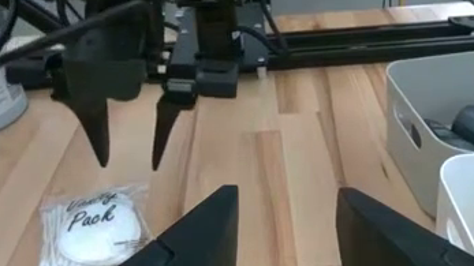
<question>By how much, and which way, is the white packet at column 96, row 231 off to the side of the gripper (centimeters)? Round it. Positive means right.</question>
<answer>-13</answer>
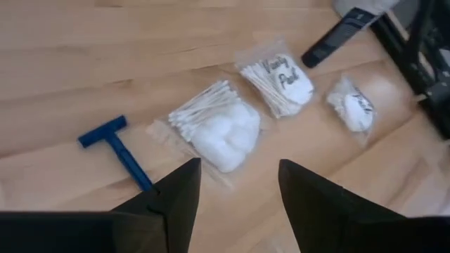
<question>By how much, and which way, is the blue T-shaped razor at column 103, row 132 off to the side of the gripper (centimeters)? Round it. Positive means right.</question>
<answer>-11</answer>
